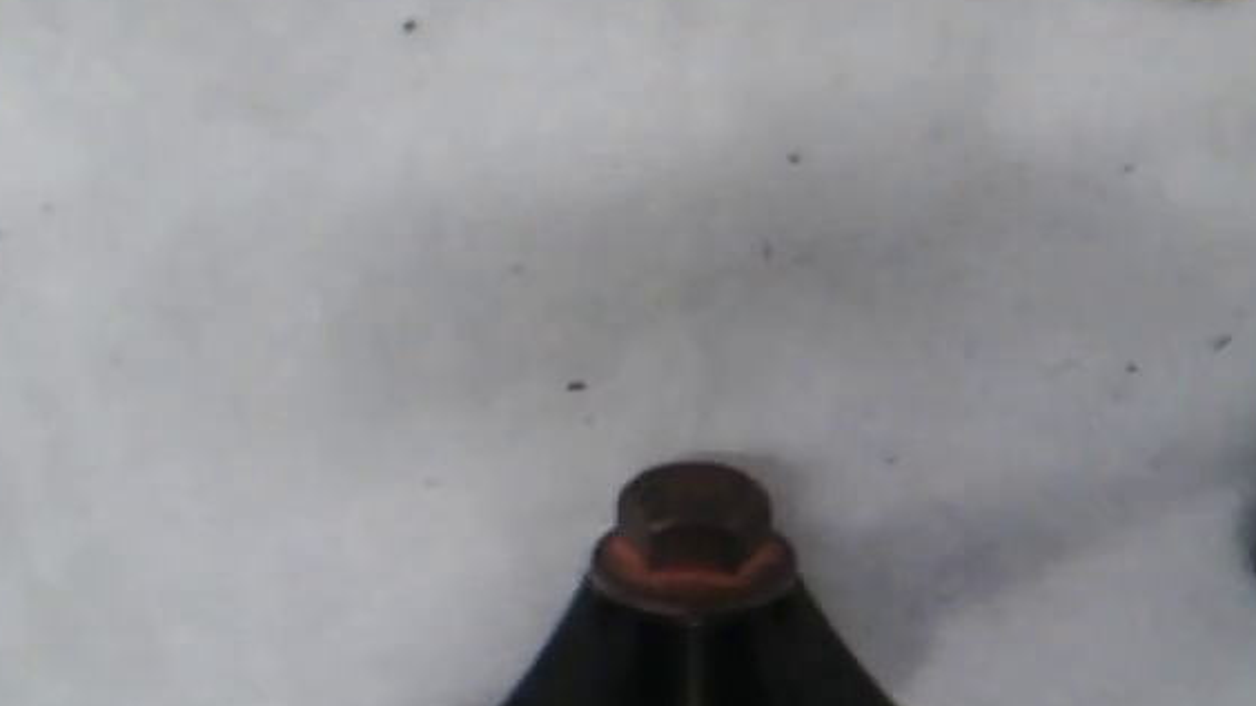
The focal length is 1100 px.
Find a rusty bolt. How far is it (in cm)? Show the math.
Location: (691, 555)
Edges: (600, 543), (787, 543)
Size in pixels = 787 − 600 = 187 px
Physical size ≈ 1.8 cm
Depth = focal length × physical size ÷ size in pixels = 1100 × 1.8 ÷ 187 = 10.6 cm
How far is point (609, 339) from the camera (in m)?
0.11
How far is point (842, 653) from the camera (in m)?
0.10
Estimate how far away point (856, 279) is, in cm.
11.0
